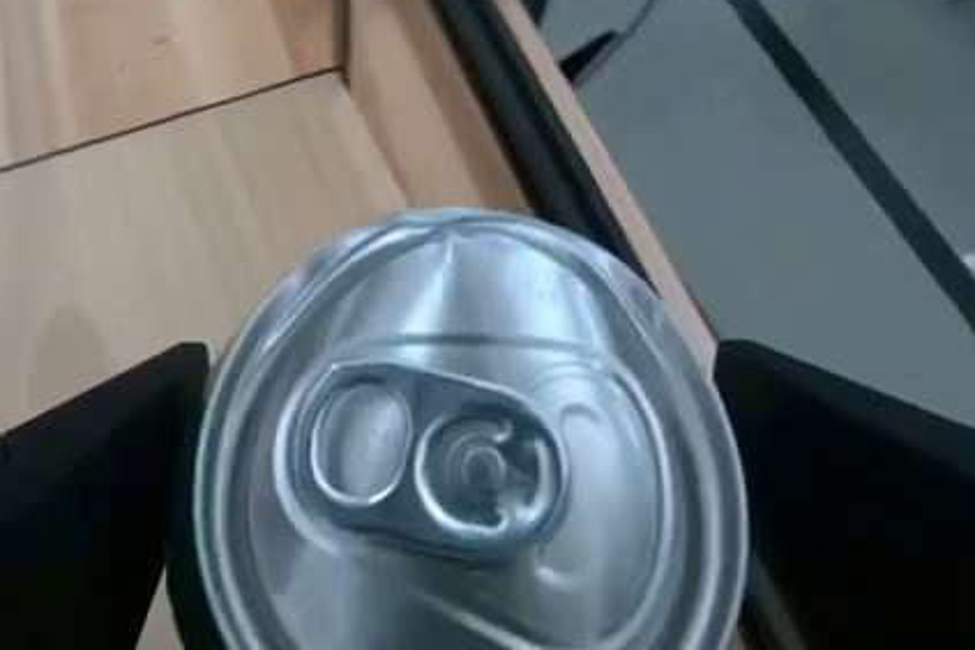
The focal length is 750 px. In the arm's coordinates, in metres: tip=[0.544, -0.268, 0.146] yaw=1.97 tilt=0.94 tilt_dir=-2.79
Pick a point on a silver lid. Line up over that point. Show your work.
Silver lid: pixel (464, 432)
Spot straight below the gripper: (474, 367)
Gap right in the image ≈ -0.006 m
Gap up in the image ≈ -0.018 m
Image right, in the arm's axes = (cos(yaw), sin(yaw)) = (cos(1.97), sin(1.97)) = (-0.389, 0.921)
Image up, in the arm's axes = (-sin(yaw), cos(yaw)) = (-0.921, -0.389)
Move = gap right × image right + gap up × image up = -0.006 × (-0.389, 0.921) + (-0.018) × (-0.921, -0.389) = (0.019, 0.001) m
Target = tip + move = (0.544, -0.268) + (0.019, 0.001) = (0.563, -0.267) m
Length of the move = √(0.019² + 0.001²) = 0.019 m
Lined up before moving (within 0.02 m)? 0.019 < 0.02, so yes
